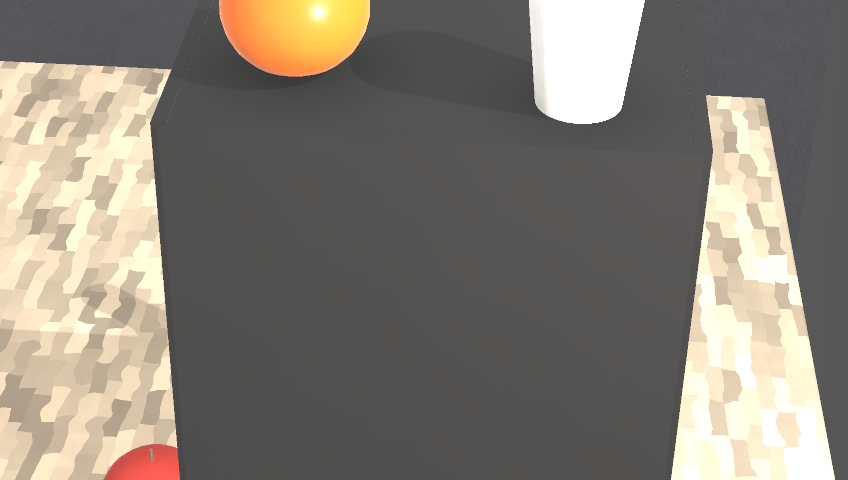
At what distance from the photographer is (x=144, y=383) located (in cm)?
146.3

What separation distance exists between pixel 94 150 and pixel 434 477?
878mm

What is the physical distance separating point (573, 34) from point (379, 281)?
172 mm

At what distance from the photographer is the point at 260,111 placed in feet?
2.938

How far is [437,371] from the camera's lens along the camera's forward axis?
0.956m

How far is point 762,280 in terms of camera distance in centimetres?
160.3

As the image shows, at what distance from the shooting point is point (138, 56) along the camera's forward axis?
389.7 centimetres

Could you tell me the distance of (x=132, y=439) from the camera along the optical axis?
1.404 metres

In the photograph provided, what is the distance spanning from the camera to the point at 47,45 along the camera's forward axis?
3933 mm

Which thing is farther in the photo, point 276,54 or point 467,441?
point 467,441

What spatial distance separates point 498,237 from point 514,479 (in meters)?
0.168

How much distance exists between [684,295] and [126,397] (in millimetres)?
665

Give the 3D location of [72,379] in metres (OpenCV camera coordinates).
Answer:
(-0.297, 0.118, 1.466)

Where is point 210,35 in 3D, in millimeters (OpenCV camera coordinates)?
(-119, -114, 965)

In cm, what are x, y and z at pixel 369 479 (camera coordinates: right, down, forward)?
(-3.2, 13.9, 100.4)

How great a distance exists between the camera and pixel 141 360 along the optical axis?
148.9 cm

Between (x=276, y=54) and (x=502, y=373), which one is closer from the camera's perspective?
(x=276, y=54)

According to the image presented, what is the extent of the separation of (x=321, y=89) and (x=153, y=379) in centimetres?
61.2

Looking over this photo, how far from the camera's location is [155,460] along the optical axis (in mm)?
1270
